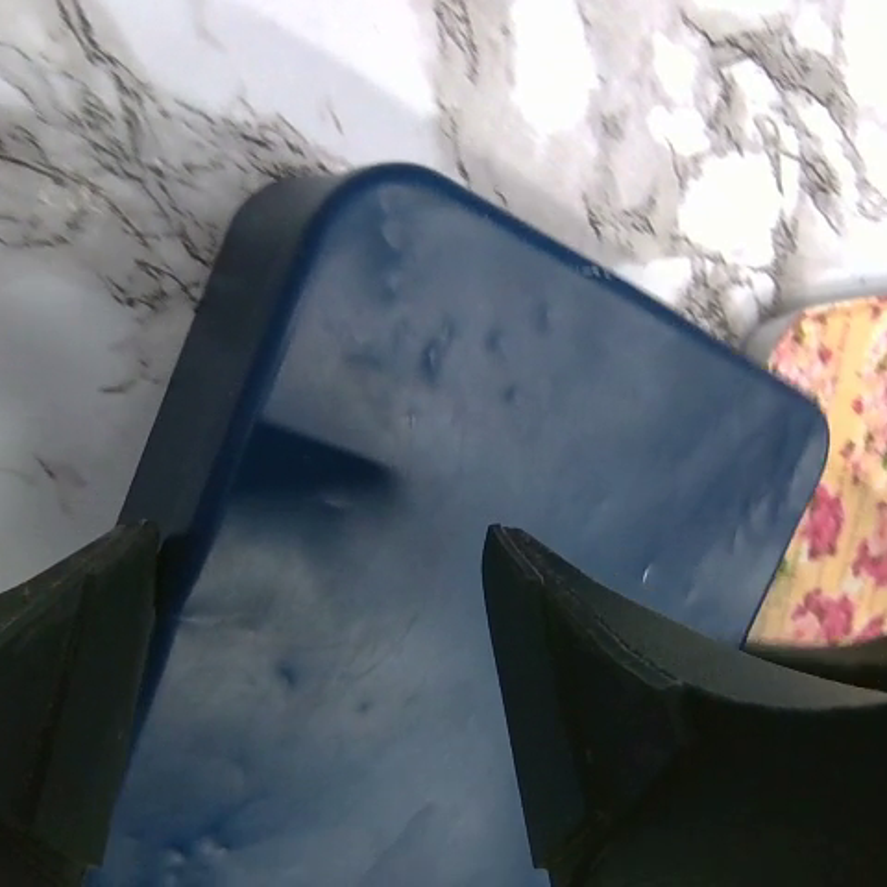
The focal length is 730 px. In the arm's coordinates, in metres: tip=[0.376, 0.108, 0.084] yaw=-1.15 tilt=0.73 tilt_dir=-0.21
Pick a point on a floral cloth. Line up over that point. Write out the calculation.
Floral cloth: at (850, 583)
Where the gripper would land: (311, 535)
Offset right in the image: about 0.340 m
Offset up in the image: about -0.120 m
Image right, in the arm's axes = (cos(yaw), sin(yaw)) = (cos(-1.15), sin(-1.15)) = (0.408, -0.913)
Image up, in the arm's axes = (-sin(yaw), cos(yaw)) = (0.913, 0.408)
Move = offset right * image right + offset up * image up = 0.340 * (0.408, -0.913) + (-0.120) * (0.913, 0.408) = (0.029, -0.359) m
New position = tip + move = (0.376, 0.108) + (0.029, -0.359) = (0.405, -0.251) m
Length of the move = sqrt(0.029^2 + (-0.359)^2) = 0.360 m
Already lined up (within 0.02 m)? 0.360 >= 0.02, so no
